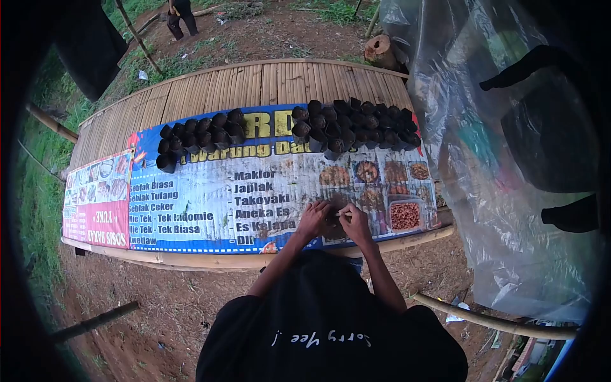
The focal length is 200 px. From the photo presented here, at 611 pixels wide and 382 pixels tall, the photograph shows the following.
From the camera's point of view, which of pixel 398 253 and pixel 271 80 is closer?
pixel 271 80

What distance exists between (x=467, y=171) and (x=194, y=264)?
1.40 m

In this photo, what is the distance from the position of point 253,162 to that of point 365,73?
2.328 feet

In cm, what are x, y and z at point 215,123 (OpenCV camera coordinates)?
(-35.4, -25.0, 61.2)

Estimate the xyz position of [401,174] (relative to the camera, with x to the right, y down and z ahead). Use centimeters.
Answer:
(37.2, -7.3, 75.6)

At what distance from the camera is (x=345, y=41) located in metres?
2.22

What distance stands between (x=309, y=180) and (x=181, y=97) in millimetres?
743

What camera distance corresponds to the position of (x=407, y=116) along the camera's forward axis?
72.9cm

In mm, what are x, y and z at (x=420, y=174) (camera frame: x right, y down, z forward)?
(472, -78, 764)

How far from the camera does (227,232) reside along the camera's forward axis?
624mm

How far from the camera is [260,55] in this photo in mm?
1895

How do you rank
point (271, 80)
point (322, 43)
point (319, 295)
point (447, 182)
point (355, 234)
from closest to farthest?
point (319, 295), point (355, 234), point (271, 80), point (447, 182), point (322, 43)

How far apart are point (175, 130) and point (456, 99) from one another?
4.392 ft

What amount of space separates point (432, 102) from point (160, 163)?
1.31m

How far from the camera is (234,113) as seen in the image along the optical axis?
0.63 meters

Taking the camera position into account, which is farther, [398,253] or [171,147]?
[398,253]

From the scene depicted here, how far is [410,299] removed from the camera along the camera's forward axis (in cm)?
141.3

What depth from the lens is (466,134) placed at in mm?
798

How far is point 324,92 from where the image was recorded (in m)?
0.77

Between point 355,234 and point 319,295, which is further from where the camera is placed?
point 355,234

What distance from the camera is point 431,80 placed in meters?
0.74

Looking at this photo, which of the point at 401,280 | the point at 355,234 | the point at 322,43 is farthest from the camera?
the point at 322,43

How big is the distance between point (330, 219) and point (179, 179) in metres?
0.60
